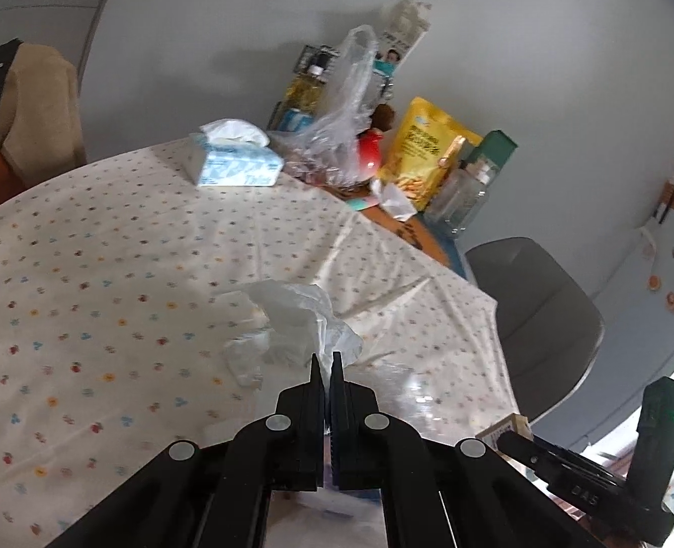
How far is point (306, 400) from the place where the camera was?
9.2 cm

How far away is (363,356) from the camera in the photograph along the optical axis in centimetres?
30.1

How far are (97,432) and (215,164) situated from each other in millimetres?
363

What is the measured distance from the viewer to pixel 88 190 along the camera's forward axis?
27.8cm

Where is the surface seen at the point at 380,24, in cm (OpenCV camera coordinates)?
(14.6, -77.7, 72.4)

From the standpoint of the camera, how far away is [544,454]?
0.509ft

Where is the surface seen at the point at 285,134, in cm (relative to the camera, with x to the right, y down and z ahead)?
(-10.5, -29.2, 59.5)

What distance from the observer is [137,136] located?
1.06 m

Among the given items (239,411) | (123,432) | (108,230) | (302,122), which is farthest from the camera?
(302,122)

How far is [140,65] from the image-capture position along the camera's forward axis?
0.91 m

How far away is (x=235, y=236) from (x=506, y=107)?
0.94 meters

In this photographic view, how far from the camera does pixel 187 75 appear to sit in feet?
3.02

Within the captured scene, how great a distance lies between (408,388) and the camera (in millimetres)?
247

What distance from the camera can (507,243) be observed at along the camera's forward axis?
2.560ft

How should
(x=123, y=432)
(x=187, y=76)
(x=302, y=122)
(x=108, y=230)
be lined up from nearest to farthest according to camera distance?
(x=123, y=432)
(x=108, y=230)
(x=302, y=122)
(x=187, y=76)

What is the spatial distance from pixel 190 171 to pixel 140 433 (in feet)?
1.22

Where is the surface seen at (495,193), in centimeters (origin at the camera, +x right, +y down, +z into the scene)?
(53.7, -27.3, 92.8)

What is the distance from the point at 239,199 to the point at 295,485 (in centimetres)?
41.7

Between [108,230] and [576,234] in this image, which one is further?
[576,234]

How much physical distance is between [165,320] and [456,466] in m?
0.23

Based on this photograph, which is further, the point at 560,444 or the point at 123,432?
the point at 560,444

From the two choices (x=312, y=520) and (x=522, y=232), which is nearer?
(x=312, y=520)

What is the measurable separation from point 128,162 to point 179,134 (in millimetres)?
854
